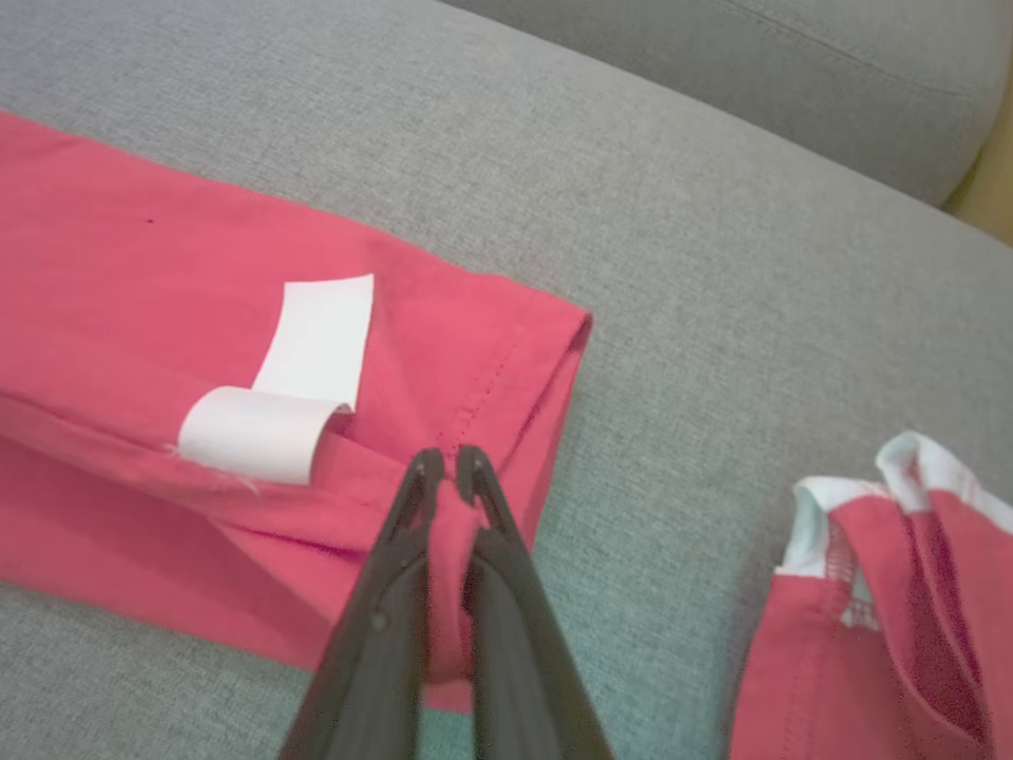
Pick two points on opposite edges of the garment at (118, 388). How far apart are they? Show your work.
True size ≈ 13.0 cm
Endpoints: (53, 593), (186, 174)
Size in pixels = √((186 − 53)² + (593 − 174)²) = 440 px
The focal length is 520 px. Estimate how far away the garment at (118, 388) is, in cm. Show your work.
Distance = focal length × true size ÷ size in pixels = 520 × 13.0 ÷ 440 = 15.4 cm
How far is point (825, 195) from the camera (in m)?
0.220
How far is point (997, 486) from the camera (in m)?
0.169
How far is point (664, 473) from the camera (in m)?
0.156
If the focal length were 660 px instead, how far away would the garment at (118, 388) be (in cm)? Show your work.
Distance = focal length × true size ÷ size in pixels = 660 × 13.0 ÷ 440 = 19.5 cm
